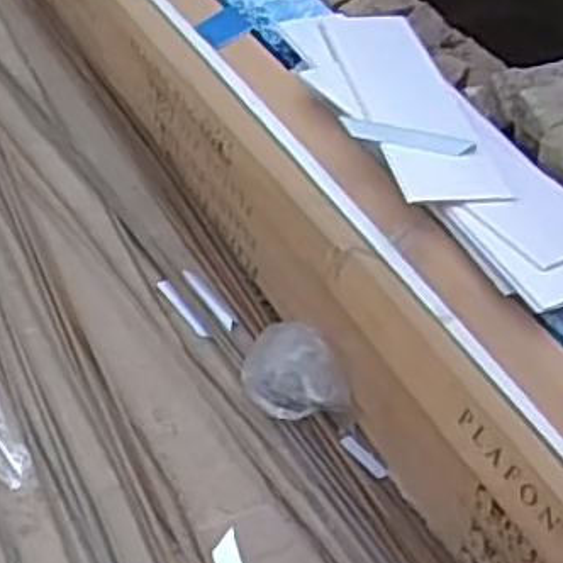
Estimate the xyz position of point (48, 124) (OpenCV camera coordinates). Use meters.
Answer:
(-0.615, -0.415, 2.568)

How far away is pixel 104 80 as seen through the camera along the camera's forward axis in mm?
2713

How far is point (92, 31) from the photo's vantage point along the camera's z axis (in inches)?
104.40

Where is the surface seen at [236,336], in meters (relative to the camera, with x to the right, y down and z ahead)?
(-0.095, 0.115, 2.061)

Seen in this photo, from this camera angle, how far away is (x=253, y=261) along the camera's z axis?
85.07 inches

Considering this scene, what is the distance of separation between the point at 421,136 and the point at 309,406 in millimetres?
558

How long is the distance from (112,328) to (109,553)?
0.532m

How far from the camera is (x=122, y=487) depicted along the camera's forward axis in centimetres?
178.0

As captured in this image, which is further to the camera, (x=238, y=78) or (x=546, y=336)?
(x=238, y=78)

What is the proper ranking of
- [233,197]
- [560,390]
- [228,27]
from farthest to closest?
1. [228,27]
2. [233,197]
3. [560,390]

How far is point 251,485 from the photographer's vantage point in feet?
5.890

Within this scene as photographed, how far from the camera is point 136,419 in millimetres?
1895

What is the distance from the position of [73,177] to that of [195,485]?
96.5cm

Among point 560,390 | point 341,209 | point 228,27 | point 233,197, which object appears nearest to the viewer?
point 560,390

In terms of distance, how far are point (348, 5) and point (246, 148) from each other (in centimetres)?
66.0

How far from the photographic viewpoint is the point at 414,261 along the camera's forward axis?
6.054 ft

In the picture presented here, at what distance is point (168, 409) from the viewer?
75.62 inches

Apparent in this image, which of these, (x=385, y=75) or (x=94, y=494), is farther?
(x=385, y=75)

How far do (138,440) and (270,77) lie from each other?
34.37 inches

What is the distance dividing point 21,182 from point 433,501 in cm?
126.2

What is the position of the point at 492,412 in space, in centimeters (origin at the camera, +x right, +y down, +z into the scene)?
(31.9, 20.0, 153.9)

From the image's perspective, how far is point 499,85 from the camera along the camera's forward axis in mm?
1990

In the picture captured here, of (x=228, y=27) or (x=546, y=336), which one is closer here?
(x=546, y=336)
